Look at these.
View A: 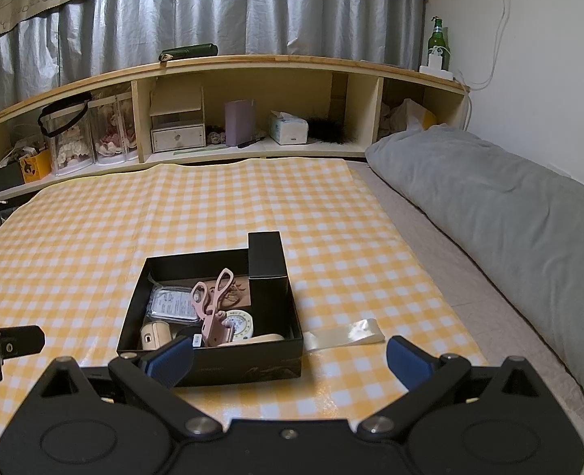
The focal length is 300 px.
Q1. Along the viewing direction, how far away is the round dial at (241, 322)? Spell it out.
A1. thirty-seven centimetres

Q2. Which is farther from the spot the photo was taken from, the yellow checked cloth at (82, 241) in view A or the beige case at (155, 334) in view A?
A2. the yellow checked cloth

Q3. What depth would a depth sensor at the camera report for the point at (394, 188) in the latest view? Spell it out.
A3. seventy-four centimetres

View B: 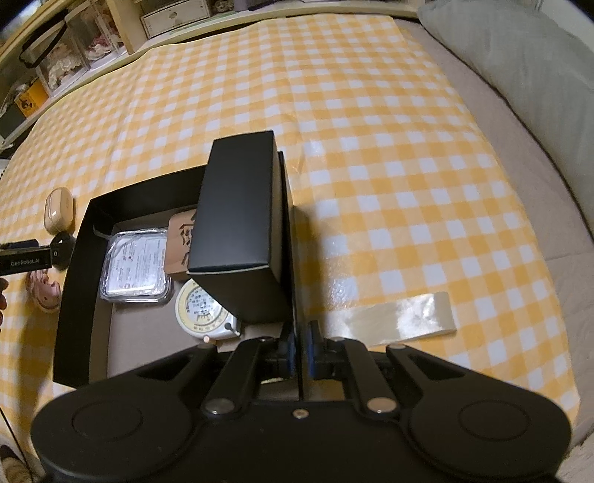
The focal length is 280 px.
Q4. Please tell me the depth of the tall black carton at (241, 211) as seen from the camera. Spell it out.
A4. fourteen centimetres

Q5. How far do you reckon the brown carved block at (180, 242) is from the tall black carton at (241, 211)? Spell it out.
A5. twelve centimetres

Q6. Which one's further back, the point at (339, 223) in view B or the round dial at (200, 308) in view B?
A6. the point at (339, 223) in view B

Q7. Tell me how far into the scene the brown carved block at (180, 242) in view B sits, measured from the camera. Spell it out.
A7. twenty-three centimetres

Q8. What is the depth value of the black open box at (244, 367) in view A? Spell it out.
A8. twenty-nine centimetres

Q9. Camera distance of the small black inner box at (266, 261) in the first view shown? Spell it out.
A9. thirty-four centimetres

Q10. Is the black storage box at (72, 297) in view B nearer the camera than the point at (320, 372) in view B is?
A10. nope

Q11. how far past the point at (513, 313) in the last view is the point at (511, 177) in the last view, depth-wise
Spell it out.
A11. six centimetres

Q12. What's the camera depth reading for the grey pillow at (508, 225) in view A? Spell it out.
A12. forty-five centimetres

